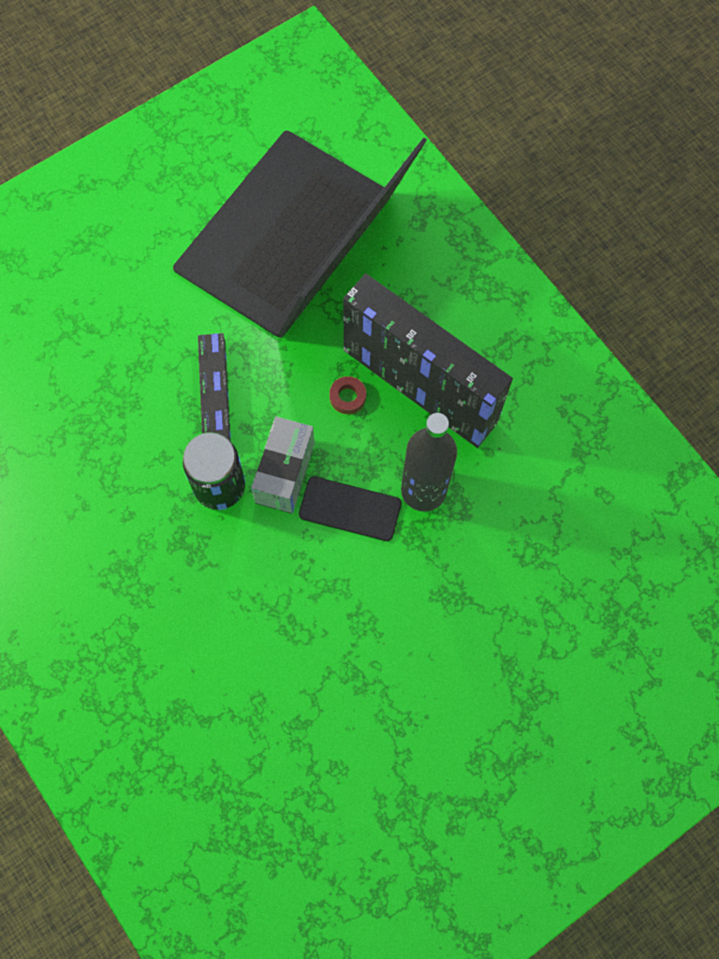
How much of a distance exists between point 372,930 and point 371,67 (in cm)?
228.1

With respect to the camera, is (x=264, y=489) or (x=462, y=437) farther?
(x=462, y=437)

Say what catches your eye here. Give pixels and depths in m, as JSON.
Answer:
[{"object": "box", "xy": [213, 384], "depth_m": 1.880}]

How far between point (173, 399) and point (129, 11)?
5.632 feet

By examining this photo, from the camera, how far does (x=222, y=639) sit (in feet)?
5.853

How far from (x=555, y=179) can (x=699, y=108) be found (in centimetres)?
45.8

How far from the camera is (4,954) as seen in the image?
2.379 metres

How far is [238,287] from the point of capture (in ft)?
6.444

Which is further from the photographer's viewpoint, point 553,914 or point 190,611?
point 190,611

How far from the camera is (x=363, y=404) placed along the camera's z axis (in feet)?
6.242

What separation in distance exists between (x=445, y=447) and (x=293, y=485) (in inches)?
10.62

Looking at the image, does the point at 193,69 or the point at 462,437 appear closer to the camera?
the point at 462,437

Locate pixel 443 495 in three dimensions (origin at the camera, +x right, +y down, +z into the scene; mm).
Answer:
(133, 26, 1809)

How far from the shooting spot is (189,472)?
172.0 cm

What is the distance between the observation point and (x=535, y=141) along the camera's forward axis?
301.8 cm

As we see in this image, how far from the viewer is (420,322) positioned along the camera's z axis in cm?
174.5

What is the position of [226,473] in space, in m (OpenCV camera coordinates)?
(-0.202, -0.009, 1.720)

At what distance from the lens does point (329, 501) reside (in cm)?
184.8
